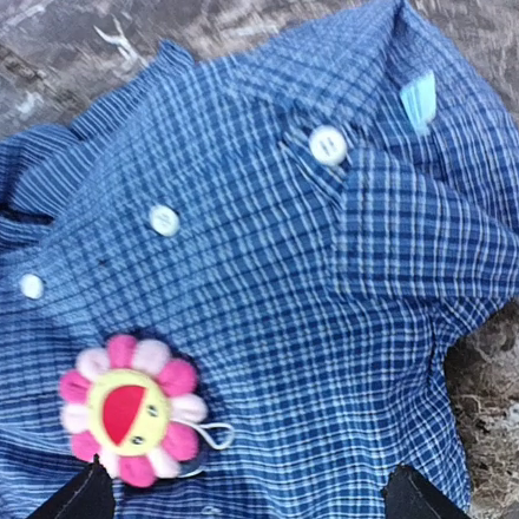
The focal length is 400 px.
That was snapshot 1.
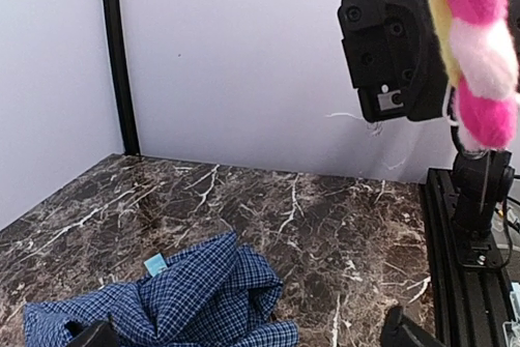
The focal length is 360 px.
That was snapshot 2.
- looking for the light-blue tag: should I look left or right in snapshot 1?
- right
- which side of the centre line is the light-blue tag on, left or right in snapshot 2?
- left
